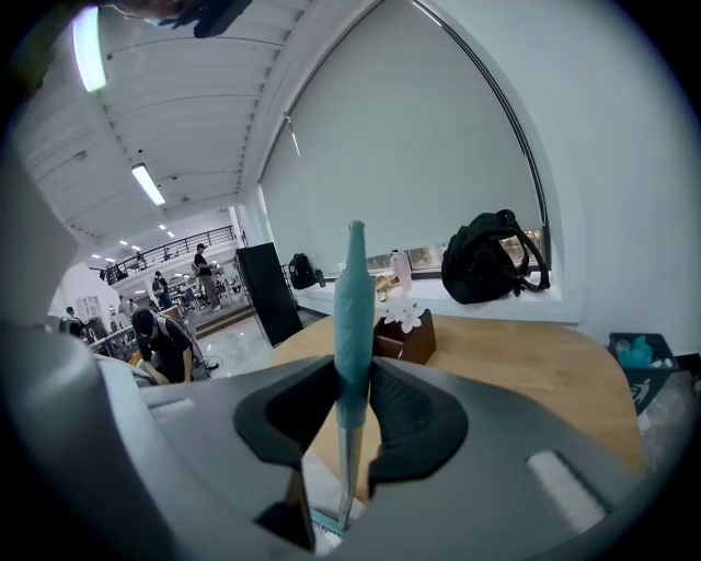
> Which sits further from the lens, the spot at pixel (364, 346) or the spot at pixel (447, 302)?
the spot at pixel (447, 302)
> Would you say the spot at pixel (352, 342) or the spot at pixel (367, 216) is farther from the camera?
the spot at pixel (367, 216)
> At what distance from the camera does the spot at pixel (305, 305) appear?
2302 mm
> How far off is the spot at pixel (398, 222) from whoever took this picture?
1024 mm
> How far is the spot at pixel (227, 313) from me, looking through this camera?
2997 mm
